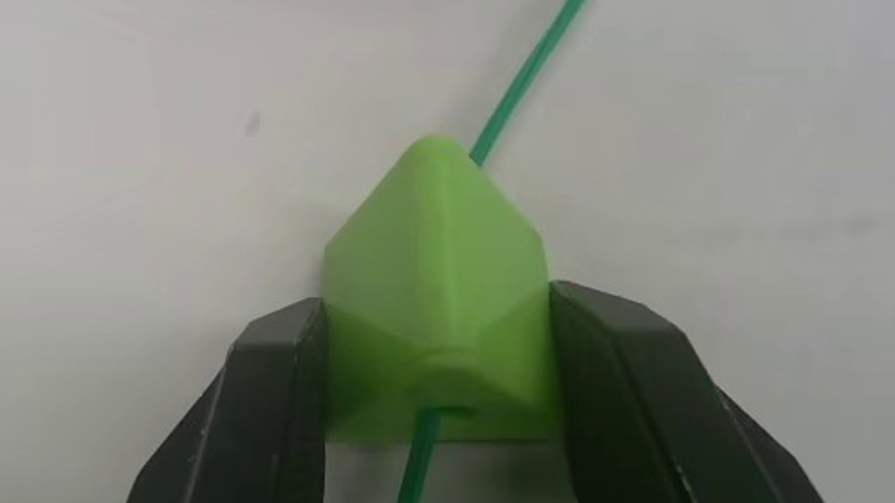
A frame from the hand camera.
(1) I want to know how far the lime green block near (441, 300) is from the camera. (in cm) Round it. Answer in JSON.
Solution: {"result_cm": 8}
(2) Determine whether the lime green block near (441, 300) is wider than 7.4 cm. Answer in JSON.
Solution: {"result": false}
